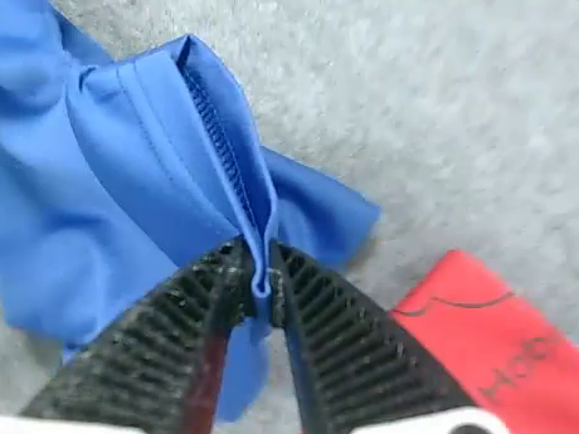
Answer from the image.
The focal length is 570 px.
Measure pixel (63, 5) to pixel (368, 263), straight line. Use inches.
around 9.4 inches
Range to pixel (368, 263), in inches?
around 13.6 inches
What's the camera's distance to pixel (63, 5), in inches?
around 13.3 inches
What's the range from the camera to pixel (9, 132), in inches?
around 10.9 inches
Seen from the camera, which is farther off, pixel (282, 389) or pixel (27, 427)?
pixel (282, 389)
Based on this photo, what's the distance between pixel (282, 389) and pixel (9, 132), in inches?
around 7.7 inches
